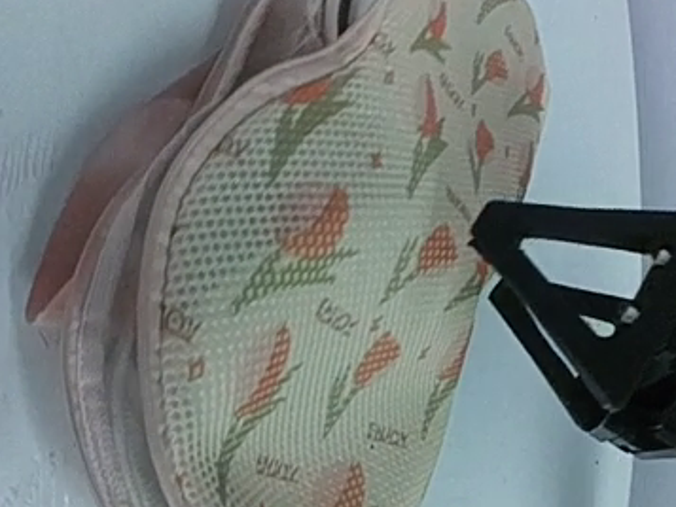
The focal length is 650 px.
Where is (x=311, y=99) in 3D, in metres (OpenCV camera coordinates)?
(-0.008, -0.047, 0.195)

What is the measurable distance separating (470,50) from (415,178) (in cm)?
8.9

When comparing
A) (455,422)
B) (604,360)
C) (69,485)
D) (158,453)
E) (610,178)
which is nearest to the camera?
(158,453)

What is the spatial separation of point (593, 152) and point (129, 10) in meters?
0.41

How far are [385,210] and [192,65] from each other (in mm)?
99

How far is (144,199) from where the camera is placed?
167 mm

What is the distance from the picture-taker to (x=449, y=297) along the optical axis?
24.9cm

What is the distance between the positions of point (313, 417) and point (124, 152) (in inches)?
4.26

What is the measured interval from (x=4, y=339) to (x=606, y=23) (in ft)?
1.94

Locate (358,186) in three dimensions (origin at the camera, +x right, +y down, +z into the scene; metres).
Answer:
(0.007, -0.022, 0.208)

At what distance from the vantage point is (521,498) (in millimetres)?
404

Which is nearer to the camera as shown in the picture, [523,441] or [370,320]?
[370,320]

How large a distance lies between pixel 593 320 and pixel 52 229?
0.769ft

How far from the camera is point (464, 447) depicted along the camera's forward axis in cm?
35.6

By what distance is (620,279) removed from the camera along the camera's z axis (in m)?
0.52

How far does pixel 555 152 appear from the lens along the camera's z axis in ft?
1.52

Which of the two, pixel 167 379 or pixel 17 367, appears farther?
pixel 17 367

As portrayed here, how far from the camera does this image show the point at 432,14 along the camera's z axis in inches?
10.05

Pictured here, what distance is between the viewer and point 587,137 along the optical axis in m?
0.51

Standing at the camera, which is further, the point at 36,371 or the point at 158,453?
the point at 36,371

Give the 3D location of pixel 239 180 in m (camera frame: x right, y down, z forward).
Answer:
(-0.027, -0.020, 0.177)

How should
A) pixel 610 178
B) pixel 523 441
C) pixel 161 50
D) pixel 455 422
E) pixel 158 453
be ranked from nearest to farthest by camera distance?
pixel 158 453, pixel 161 50, pixel 455 422, pixel 523 441, pixel 610 178

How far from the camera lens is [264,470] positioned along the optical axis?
7.33 inches
